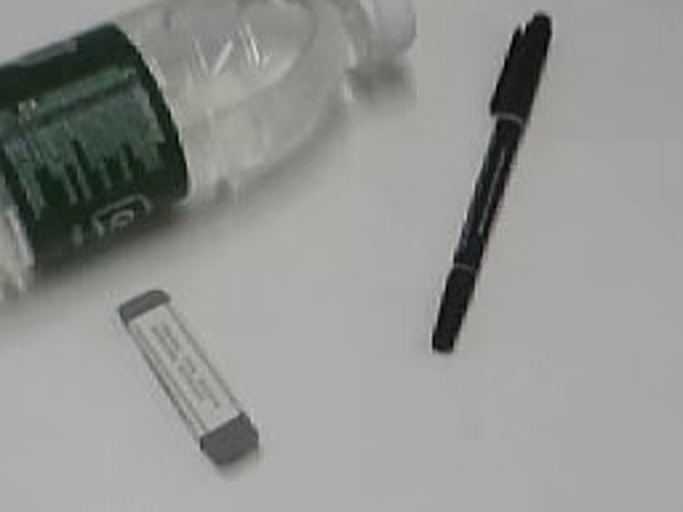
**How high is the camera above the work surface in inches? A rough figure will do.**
14 in.

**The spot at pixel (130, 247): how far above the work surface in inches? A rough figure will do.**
0 in.

